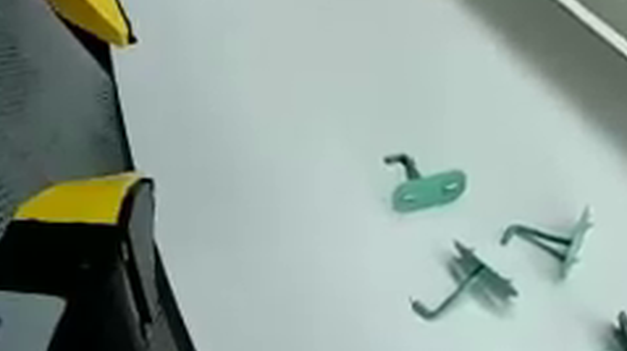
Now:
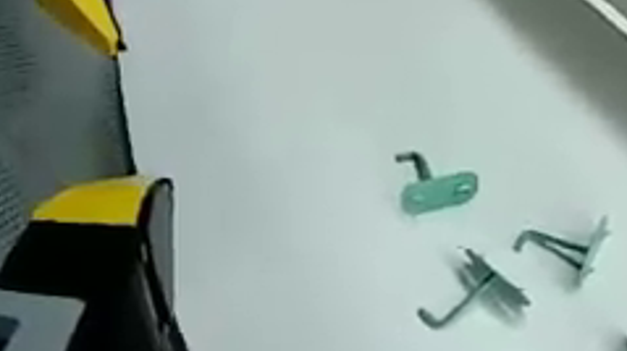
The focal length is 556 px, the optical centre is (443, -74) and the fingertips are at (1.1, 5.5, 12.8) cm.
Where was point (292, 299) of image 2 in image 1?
[290, 295]
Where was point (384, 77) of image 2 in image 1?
[371, 83]
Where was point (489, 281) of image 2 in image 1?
[478, 274]
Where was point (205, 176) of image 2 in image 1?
[203, 179]
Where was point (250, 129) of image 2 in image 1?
[244, 134]
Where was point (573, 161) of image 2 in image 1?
[555, 157]
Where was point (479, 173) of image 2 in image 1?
[466, 171]
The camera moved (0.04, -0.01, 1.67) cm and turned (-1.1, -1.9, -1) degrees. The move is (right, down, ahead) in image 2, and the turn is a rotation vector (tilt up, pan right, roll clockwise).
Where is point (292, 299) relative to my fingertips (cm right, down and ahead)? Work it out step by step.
Match in image 1: (290, 295)
Lens distortion: too large to triangulate
Depth by eye ≈ 21.7 cm
Right of the camera ≈ -7.3 cm
Down from the camera ≈ 18.1 cm
From the fingertips = (right, down, depth) - fingertips = (-7.3, 18.1, 21.7) - (1.1, 5.5, 12.8) = (-8.4, 12.6, 8.9) cm
Between the fingers? no
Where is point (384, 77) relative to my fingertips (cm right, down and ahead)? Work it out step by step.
Match in image 1: (371, 83)
Lens distortion: small
With the camera's turn undone = (371, 83) rotated by (1.1, 1.9, 1) degrees = (387, 70)
Parallax in y = 70 - 77 = -7 px, too small to triangulate
Depth by eye ≈ 36.8 cm
Right of the camera ≈ -4.0 cm
Down from the camera ≈ 10.3 cm
From the fingertips = (right, down, depth) - fingertips = (-4.0, 10.3, 36.8) - (1.1, 5.5, 12.8) = (-5.1, 4.8, 24.0) cm
Between the fingers? no
